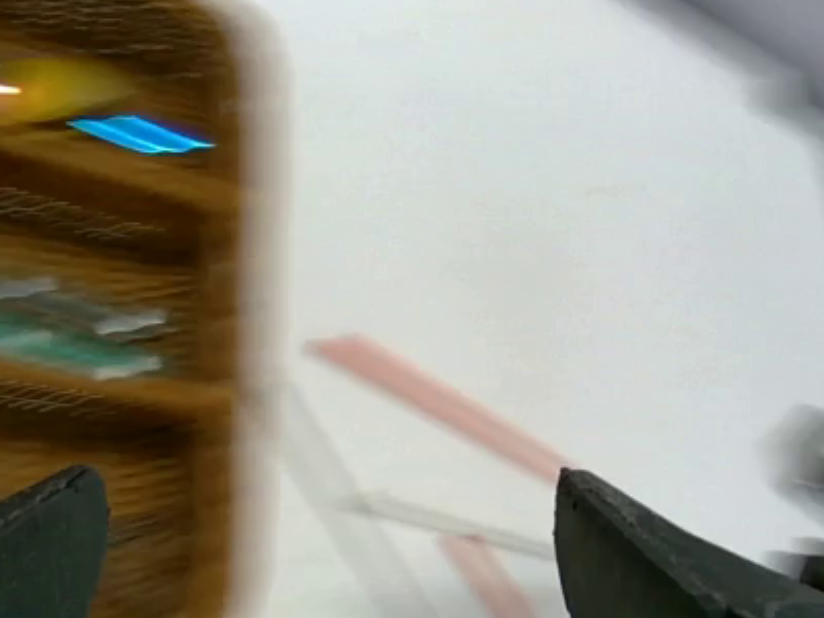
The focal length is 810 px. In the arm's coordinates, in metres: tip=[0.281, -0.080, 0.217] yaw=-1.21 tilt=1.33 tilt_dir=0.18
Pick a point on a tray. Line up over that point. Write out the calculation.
Tray: at (174, 573)
Where the gripper would land: (29, 606)
Gap right in the picture ≈ 0.042 m
Gap up in the picture ≈ 0.011 m
Picture right, in the arm's axes = (cos(yaw), sin(yaw)) = (cos(-1.21), sin(-1.21)) = (0.353, -0.936)
Picture up, in the arm's axes = (-sin(yaw), cos(yaw)) = (0.936, 0.353)
Move = gap right × picture right + gap up × picture up = 0.042 × (0.353, -0.936) + 0.011 × (0.936, 0.353) = (0.025, -0.035) m
New position = tip + move = (0.281, -0.080) + (0.025, -0.035) = (0.306, -0.115) m
Length of the move = √(0.025² + (-0.035)²) = 0.043 m
Lined up before the move (within 0.02 m)? 0.043 ≥ 0.02, so no
